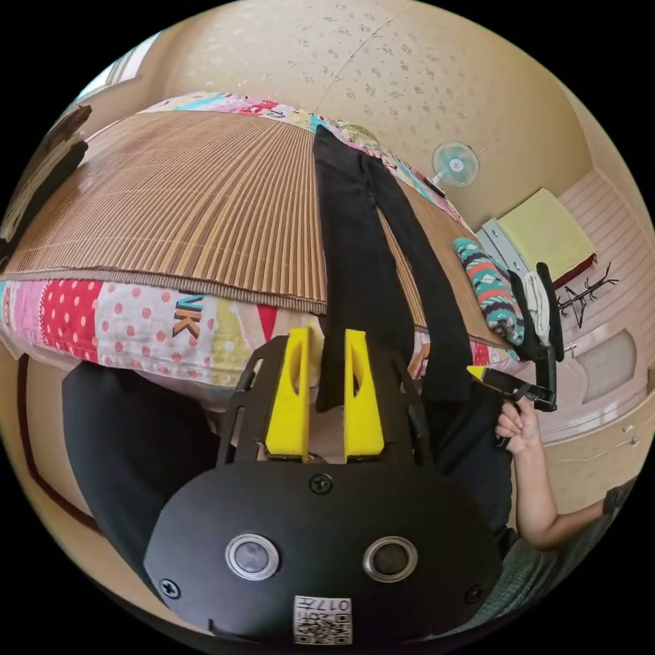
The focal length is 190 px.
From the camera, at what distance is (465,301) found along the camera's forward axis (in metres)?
0.502

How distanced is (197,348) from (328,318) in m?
0.147

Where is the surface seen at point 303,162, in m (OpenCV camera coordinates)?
(-0.074, -0.463, 0.394)

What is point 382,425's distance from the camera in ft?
0.226

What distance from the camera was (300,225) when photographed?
0.274 m

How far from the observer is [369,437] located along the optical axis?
6.5cm

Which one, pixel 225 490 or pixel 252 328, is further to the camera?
pixel 252 328

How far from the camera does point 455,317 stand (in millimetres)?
371

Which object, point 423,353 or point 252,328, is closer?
point 252,328

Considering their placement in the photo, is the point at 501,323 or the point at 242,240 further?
the point at 501,323

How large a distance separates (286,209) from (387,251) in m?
0.203

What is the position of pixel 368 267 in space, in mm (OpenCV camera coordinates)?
(63, -110, 303)

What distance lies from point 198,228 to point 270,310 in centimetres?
14.6

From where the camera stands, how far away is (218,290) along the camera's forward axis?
173mm

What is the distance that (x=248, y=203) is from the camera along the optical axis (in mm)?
240

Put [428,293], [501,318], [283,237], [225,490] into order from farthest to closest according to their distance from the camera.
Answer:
[501,318] > [428,293] > [283,237] > [225,490]

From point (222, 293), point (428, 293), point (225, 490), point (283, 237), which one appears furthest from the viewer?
point (428, 293)

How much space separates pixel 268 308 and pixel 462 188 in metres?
2.378

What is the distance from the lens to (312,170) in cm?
38.8

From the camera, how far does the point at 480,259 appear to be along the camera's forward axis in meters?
0.572

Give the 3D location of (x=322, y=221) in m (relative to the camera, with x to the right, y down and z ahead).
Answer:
(-0.014, -0.194, 0.300)

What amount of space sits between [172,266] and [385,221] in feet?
1.441

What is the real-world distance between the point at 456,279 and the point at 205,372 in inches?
27.35
